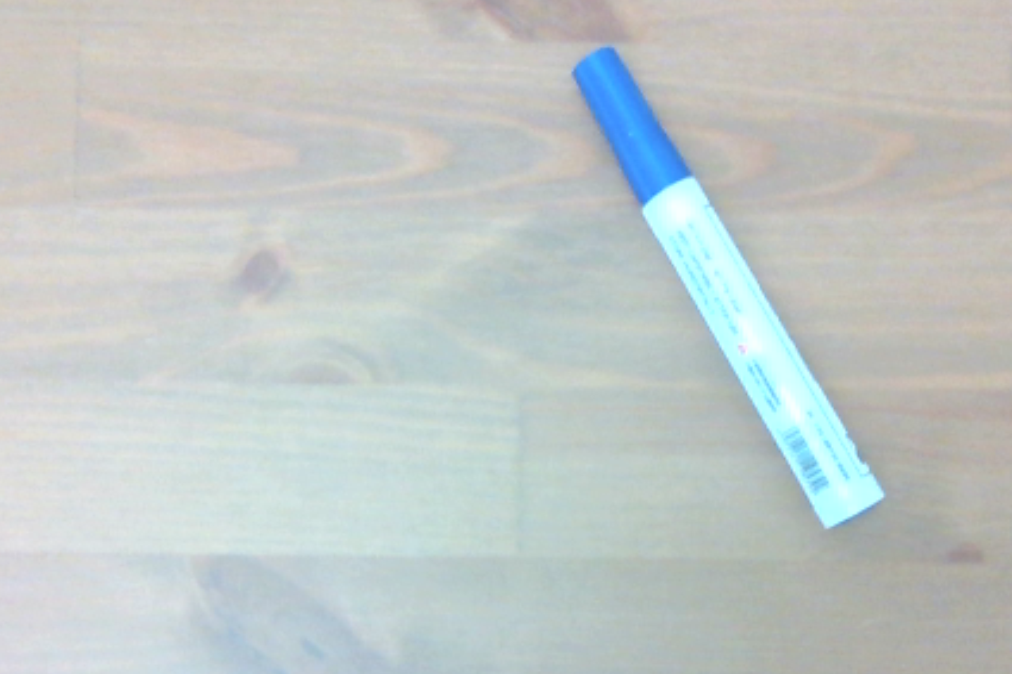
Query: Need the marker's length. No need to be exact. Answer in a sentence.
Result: It's 13 cm long.
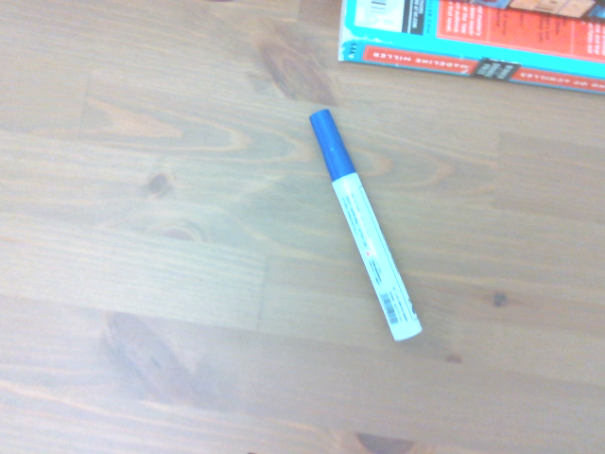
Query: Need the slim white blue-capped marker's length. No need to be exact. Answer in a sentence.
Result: It's 14 cm long.
